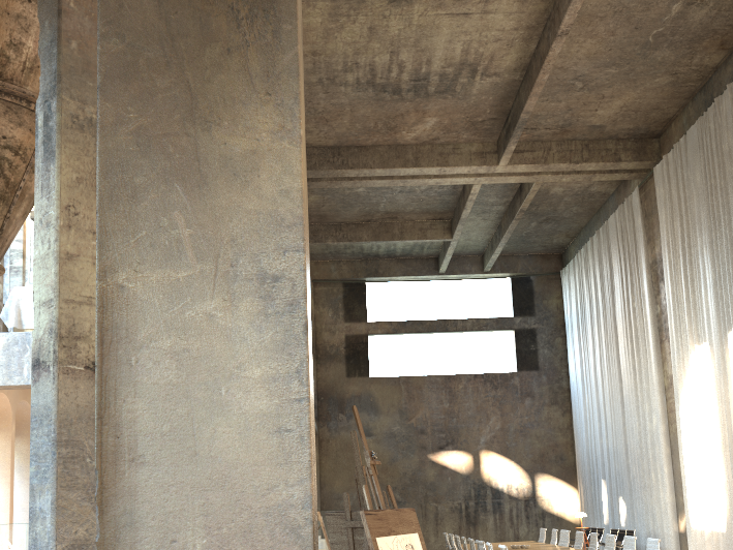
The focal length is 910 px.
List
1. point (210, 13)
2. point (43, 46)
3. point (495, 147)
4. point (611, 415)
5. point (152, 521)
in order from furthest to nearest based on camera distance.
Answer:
1. point (611, 415)
2. point (495, 147)
3. point (43, 46)
4. point (210, 13)
5. point (152, 521)

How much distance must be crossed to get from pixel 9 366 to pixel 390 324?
58.5 ft

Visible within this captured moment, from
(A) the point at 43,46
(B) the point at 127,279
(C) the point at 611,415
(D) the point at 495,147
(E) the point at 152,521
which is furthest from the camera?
(C) the point at 611,415

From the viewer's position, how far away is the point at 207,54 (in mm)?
5112

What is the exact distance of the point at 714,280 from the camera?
1692cm

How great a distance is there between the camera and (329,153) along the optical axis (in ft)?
66.0

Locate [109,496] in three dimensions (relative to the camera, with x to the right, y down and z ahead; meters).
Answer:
(-1.29, 1.11, 4.50)

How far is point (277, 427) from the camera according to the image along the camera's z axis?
4603 mm

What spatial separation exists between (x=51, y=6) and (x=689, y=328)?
584 inches

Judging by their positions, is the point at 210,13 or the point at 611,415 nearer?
the point at 210,13

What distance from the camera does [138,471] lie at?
14.9ft

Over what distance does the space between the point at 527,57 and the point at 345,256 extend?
13005mm

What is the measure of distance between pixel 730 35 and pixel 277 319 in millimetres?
13938

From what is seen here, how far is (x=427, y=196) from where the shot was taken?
77.3 feet

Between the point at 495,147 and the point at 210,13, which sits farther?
the point at 495,147

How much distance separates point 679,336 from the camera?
18.6 m

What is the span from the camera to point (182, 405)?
4620mm

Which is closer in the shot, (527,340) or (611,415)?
(611,415)

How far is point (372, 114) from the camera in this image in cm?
1867

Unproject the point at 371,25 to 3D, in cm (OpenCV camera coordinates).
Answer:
(9, -406, 1537)

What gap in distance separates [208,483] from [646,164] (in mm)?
17739

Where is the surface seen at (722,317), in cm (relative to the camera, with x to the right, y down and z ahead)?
(653, 79, 1659)

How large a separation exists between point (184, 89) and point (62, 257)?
62.9 inches
